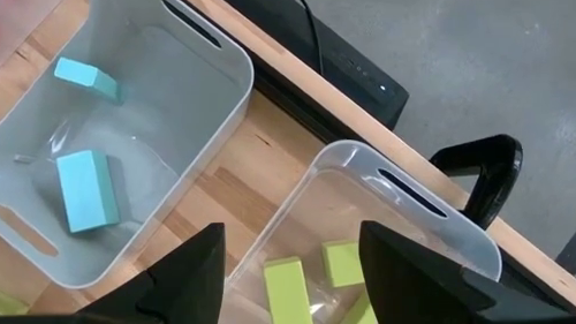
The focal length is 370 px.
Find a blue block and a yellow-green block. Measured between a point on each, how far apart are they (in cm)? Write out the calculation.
Blue block: pixel (89, 200), depth ≈ 28.9 cm
Yellow-green block: pixel (289, 304), depth ≈ 28.2 cm
Gap in the image plane ≈ 17.4 cm
Depth gap = 28.9 - 28.2 = 0.7 cm
Straight-line distance = √(gap in the image plane² + depth gap²) = √(17.4² + 0.7²) = 17.4 cm
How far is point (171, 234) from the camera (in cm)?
32.2
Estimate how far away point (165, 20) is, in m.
0.308
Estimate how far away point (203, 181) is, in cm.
32.5
